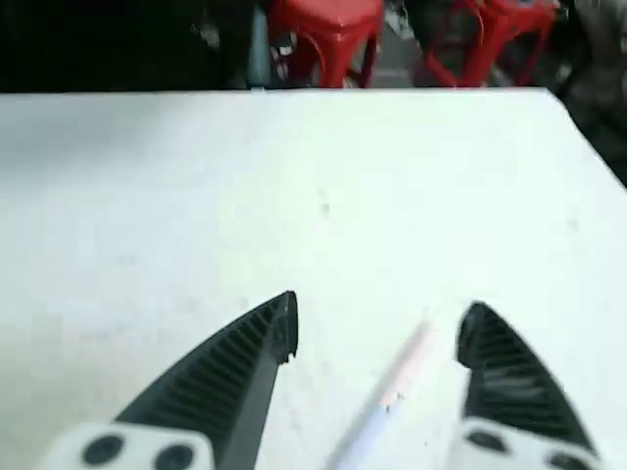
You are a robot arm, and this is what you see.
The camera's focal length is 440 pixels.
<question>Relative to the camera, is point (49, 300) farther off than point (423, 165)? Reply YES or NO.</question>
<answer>NO.</answer>
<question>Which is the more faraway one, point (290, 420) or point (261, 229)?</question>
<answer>point (261, 229)</answer>
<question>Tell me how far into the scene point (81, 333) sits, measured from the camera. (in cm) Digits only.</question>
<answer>31</answer>
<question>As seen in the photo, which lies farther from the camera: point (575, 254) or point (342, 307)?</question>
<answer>point (575, 254)</answer>
